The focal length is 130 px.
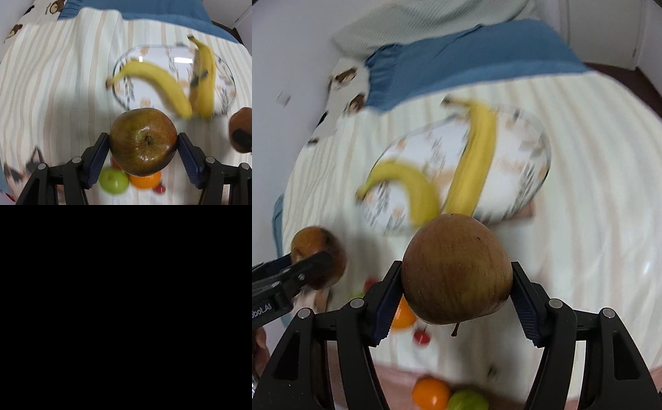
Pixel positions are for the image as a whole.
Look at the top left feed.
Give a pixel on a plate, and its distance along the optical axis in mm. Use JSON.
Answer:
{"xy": [228, 87], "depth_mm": 232}

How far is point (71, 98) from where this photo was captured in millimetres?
219

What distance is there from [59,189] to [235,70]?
497 mm

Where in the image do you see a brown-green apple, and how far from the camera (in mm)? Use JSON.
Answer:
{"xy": [143, 141], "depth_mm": 94}

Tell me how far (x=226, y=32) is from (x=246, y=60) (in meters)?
0.135

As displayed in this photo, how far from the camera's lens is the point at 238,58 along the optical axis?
10.07 inches

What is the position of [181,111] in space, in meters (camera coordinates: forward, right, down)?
(0.206, 0.095, 0.015)

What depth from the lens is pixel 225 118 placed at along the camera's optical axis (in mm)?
216

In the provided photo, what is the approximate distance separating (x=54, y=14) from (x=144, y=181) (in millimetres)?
1032

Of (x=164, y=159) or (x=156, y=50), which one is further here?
(x=156, y=50)

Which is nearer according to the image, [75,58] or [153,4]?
[75,58]

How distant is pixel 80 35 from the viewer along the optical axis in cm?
25.1

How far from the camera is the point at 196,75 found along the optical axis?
0.251 metres

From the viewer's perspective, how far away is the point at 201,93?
209mm

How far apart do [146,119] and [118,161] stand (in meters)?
0.044

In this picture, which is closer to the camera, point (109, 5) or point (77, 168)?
point (77, 168)

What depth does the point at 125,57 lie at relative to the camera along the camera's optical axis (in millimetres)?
268

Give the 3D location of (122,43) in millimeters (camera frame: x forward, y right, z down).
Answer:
(268, -11, -133)

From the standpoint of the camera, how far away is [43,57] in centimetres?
25.0
